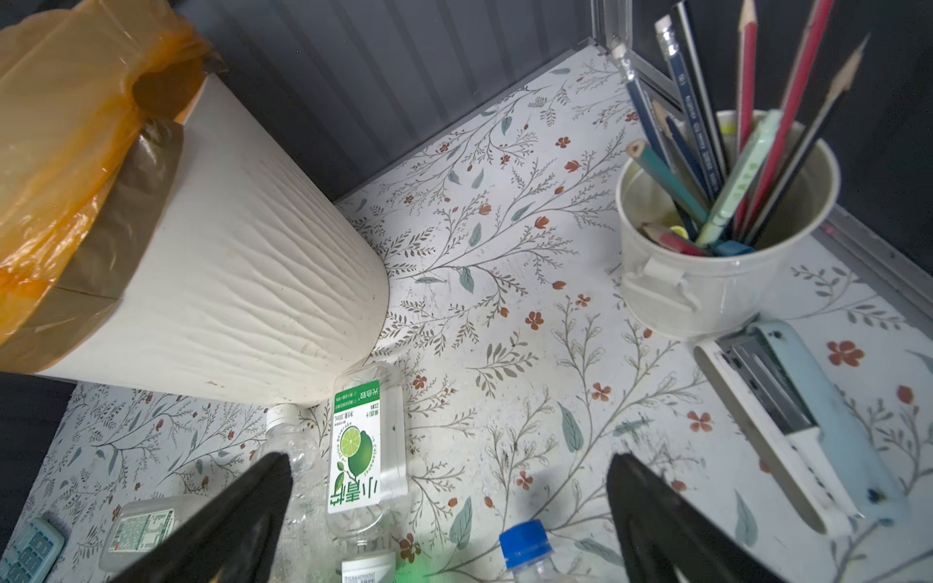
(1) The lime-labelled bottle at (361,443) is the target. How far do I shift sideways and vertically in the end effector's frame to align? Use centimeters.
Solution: Left: 7.4cm, down: 15.6cm.
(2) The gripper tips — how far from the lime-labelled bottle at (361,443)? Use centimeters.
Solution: About 21.9cm.
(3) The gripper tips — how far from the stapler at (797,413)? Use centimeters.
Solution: About 22.1cm.
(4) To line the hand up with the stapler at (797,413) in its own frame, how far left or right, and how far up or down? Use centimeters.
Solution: Right: 20.1cm, down: 5.8cm.
